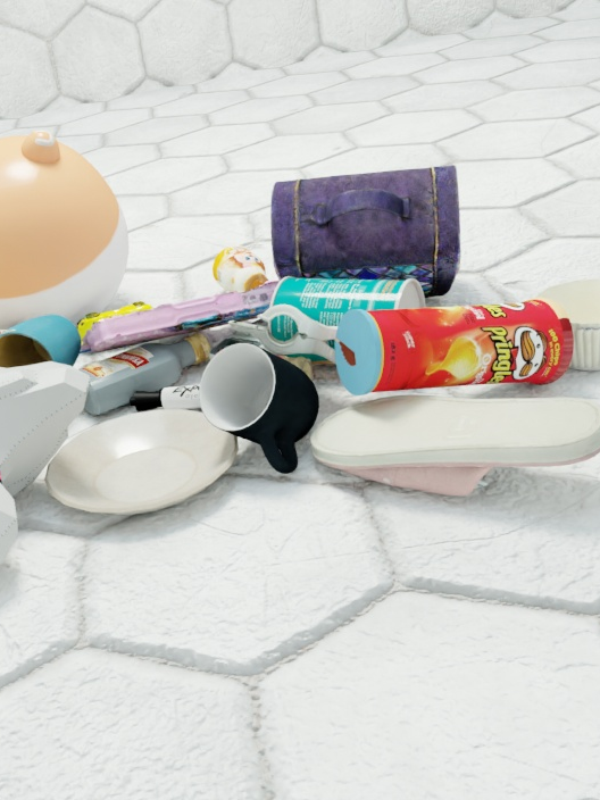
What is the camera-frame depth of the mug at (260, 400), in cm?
98.9
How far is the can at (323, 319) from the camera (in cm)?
113.8
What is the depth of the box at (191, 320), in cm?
124.6
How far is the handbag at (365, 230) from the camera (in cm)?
121.1
